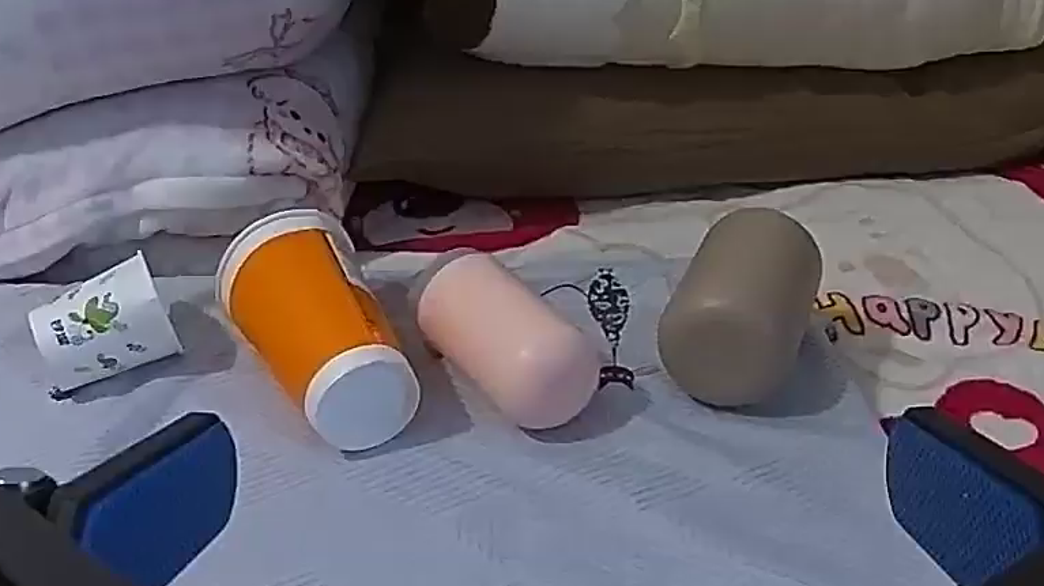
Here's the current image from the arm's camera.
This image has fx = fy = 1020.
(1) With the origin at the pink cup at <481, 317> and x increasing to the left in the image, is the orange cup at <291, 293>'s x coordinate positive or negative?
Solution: Positive
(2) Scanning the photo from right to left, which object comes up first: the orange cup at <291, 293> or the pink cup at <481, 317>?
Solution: The pink cup
